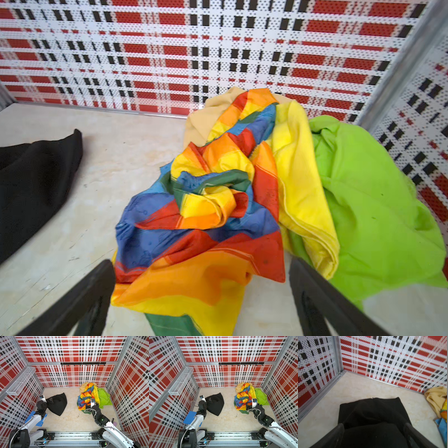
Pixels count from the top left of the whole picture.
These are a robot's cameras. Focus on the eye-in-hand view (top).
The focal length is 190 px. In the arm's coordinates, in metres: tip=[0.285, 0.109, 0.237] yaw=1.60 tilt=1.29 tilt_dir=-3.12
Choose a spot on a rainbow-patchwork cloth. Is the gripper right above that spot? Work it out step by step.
Rainbow-patchwork cloth: at (208, 204)
Where the gripper would land: (202, 330)
Error right in the image: about 0.009 m
Error up in the image: about 0.109 m
Image right, in the arm's axes = (cos(yaw), sin(yaw)) = (cos(1.60), sin(1.60)) = (-0.029, 1.000)
Image up, in the arm's axes = (-sin(yaw), cos(yaw)) = (-1.000, -0.029)
Move = error right * image right + error up * image up = 0.009 * (-0.029, 1.000) + 0.109 * (-1.000, -0.029) = (-0.109, 0.006) m
Target = tip + move = (0.285, 0.109) + (-0.109, 0.006) = (0.176, 0.115) m
Length of the move = sqrt((-0.109)^2 + 0.006^2) = 0.109 m
Lined up (within 0.02 m)? 0.109 >= 0.02, so no
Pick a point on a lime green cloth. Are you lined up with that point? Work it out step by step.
Lime green cloth: at (368, 204)
Where the gripper would land: (202, 330)
Error right in the image: about 0.214 m
Error up in the image: about 0.107 m
Image right, in the arm's axes = (cos(yaw), sin(yaw)) = (cos(1.60), sin(1.60)) = (-0.029, 1.000)
Image up, in the arm's axes = (-sin(yaw), cos(yaw)) = (-1.000, -0.029)
Move = error right * image right + error up * image up = 0.214 * (-0.029, 1.000) + 0.107 * (-1.000, -0.029) = (-0.113, 0.211) m
Target = tip + move = (0.285, 0.109) + (-0.113, 0.211) = (0.172, 0.320) m
Length of the move = sqrt((-0.113)^2 + 0.211^2) = 0.239 m
Lined up (within 0.02 m)? 0.239 >= 0.02, so no
